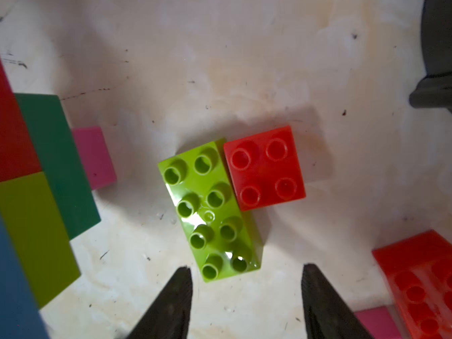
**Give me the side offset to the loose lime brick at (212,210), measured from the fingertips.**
left 1.5 centimeters

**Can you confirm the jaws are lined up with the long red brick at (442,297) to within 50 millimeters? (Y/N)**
N

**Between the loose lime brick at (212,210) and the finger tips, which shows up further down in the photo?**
the finger tips

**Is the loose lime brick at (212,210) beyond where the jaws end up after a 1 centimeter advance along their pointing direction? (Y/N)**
Y

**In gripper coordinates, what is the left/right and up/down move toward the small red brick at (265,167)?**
right 0.9 centimeters and up 3.9 centimeters

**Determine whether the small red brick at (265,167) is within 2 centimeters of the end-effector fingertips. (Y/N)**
N

